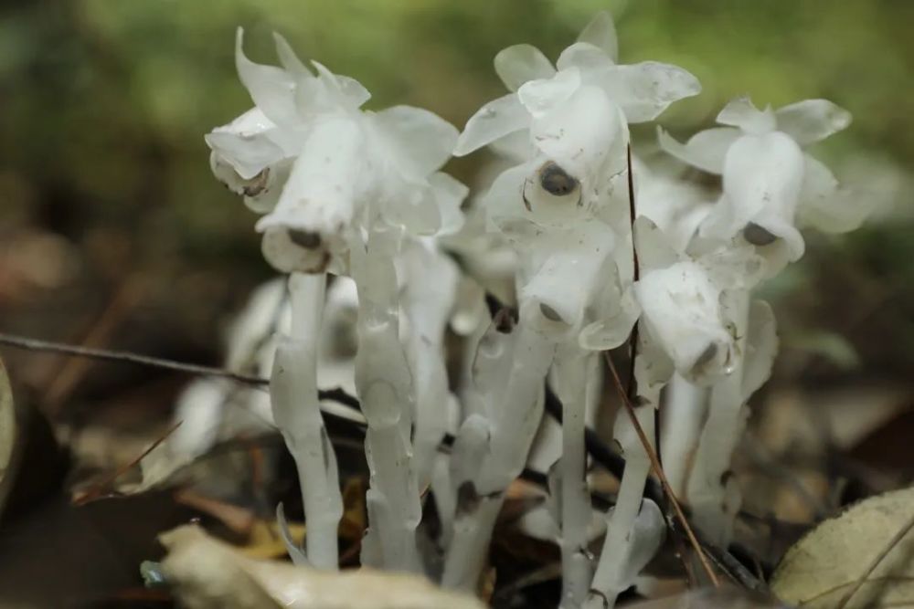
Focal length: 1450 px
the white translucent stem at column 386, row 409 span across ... 1 cm
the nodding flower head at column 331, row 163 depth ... 26 cm
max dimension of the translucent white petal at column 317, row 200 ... 3 cm
